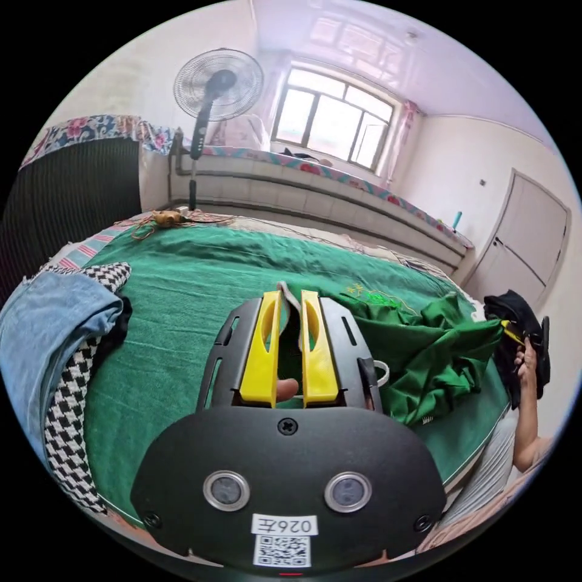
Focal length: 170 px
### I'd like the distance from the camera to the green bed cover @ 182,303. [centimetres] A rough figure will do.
32

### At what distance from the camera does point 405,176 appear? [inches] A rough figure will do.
108

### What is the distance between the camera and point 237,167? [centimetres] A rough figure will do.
109

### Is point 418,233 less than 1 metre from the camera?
No

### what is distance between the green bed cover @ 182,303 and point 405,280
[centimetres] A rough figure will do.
80

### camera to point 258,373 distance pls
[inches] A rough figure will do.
3

